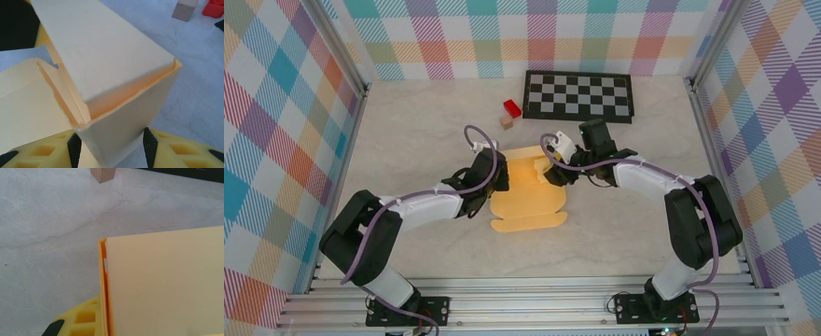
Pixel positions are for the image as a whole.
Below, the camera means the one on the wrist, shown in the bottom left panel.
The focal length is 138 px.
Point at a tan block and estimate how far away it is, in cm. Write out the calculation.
Pixel: (103, 173)
Endpoints: (93, 175), (114, 175)
Apparent span = 114 - 93 = 21 px
True span ~ 3.5 cm
Depth = focal length * true span / apparent span = 138 * 3.5 / 21 = 23.0 cm
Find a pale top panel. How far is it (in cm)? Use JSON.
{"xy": [165, 283], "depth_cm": 4.8}
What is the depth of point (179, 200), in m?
0.248
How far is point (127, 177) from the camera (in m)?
0.247
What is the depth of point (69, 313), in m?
0.067
